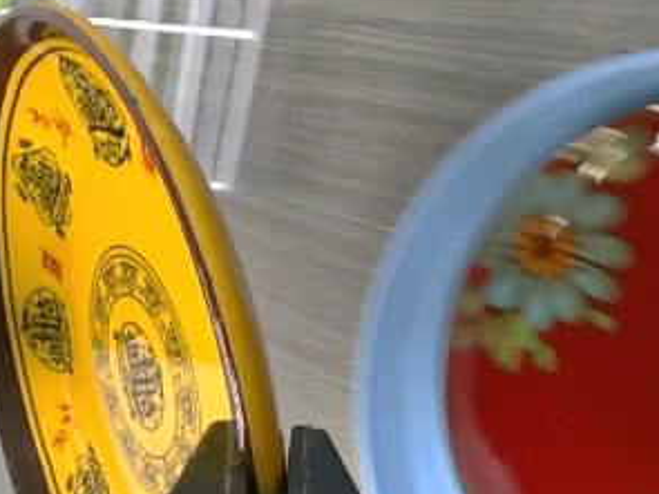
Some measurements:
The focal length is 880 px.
**how far is pixel 342,311 from pixel 412,153 in real life
Measure in metres. Roughly is fine.**
0.07 m.

**how far is pixel 628,166 from pixel 119,316 in real life
Measure in metres. Roughly is fine.**
0.15 m.

**how far is pixel 94,110 from pixel 90,410 in real life
Measure in metres. Roughly is fine.**
0.08 m.

**Does pixel 628,166 appear deeper in the image than pixel 119,316?**
Yes.

**In terms of distance from the camera, does pixel 342,311 exceed pixel 94,110?**
Yes.

**Of pixel 90,410 and pixel 190,128, which lies nearer to the camera?**
Pixel 90,410.

